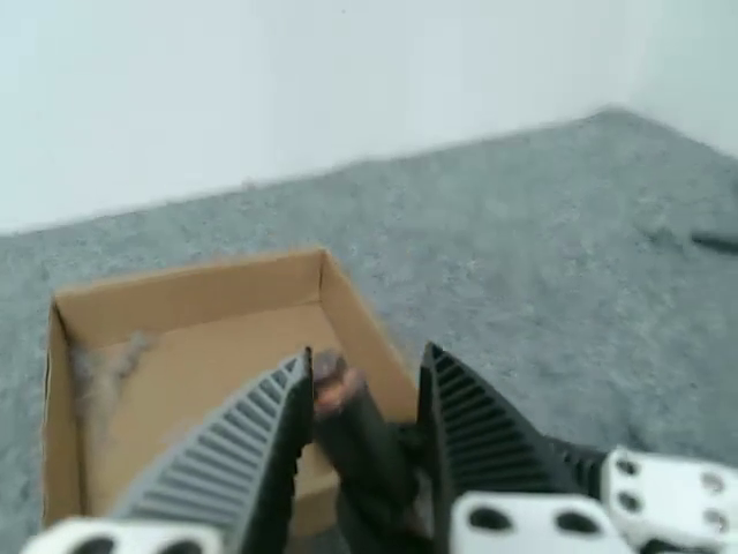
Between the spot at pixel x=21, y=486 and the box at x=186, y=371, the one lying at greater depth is the box at x=186, y=371.
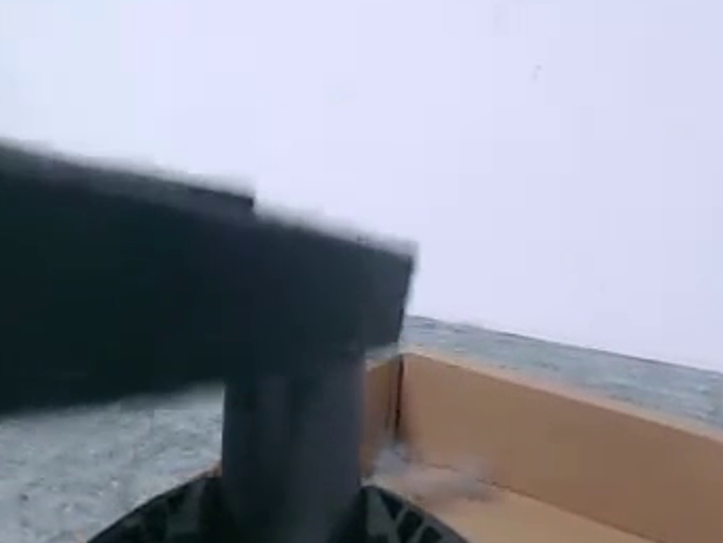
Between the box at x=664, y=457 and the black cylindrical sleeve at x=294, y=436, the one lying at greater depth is the box.
